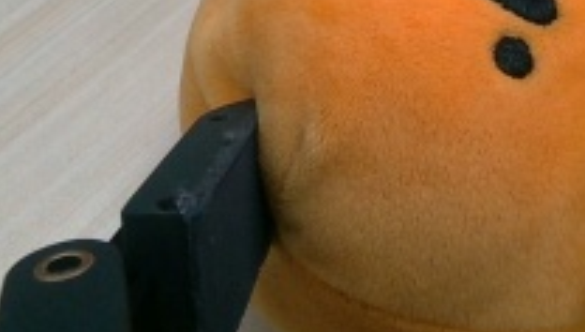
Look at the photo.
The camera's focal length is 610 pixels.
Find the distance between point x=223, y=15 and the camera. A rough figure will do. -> About 4 inches.
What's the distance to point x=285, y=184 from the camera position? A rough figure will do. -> About 4 inches.
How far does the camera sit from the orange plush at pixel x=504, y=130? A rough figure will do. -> About 3 inches.
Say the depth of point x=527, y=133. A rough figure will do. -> About 3 inches.
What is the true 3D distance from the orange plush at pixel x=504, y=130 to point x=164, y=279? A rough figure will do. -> About 2 inches.
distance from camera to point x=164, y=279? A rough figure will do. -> About 3 inches.
